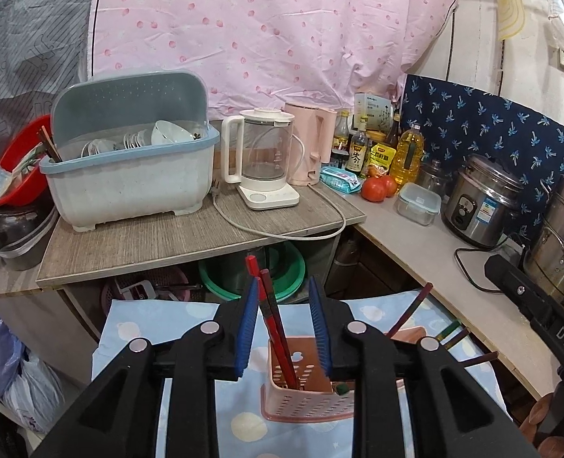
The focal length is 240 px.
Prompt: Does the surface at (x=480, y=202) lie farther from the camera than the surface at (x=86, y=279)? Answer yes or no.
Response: Yes.

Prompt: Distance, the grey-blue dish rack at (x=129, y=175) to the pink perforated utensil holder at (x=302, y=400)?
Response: Approximately 45.4 cm.

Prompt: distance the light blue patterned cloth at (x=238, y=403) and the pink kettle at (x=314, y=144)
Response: Approximately 64.0 cm.

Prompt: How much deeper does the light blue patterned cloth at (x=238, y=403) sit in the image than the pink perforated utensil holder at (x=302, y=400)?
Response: Approximately 7.4 cm.

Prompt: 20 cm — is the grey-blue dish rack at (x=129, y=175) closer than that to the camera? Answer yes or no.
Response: No.

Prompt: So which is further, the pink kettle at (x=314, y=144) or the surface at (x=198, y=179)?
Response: The pink kettle at (x=314, y=144).

